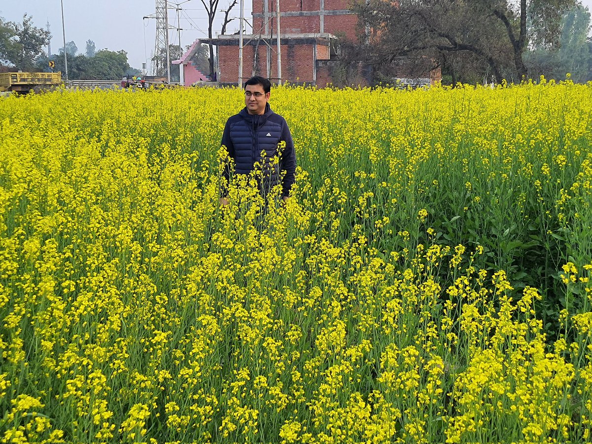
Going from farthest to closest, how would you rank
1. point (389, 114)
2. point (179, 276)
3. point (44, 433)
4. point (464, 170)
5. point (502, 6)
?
point (502, 6) > point (389, 114) > point (464, 170) > point (179, 276) > point (44, 433)

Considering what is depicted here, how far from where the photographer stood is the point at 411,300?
3.87m

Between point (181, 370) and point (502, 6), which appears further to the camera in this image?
point (502, 6)

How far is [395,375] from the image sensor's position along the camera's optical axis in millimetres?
3332

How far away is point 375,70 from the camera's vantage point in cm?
3225

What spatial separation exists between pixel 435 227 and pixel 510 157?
1173 mm

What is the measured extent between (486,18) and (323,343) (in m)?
28.5

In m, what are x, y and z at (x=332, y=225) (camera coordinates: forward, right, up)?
(5.41, 0.33, -0.03)

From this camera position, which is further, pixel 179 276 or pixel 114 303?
pixel 179 276

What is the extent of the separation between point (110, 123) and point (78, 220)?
648cm

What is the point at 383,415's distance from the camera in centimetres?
269

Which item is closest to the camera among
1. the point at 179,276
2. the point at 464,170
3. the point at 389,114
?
the point at 179,276

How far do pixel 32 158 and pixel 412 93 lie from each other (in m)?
8.22

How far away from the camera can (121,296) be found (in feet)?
13.4

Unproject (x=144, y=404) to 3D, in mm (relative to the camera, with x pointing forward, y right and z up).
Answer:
(3061, -787, -948)

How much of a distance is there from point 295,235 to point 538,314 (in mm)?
2335

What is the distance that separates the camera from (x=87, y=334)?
3080 millimetres

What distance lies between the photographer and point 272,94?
14008 mm

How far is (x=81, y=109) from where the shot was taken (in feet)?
41.0

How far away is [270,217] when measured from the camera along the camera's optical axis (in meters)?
5.33

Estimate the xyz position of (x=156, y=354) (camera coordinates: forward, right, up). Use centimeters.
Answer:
(330, -78, -74)

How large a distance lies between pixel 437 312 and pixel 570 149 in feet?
9.96
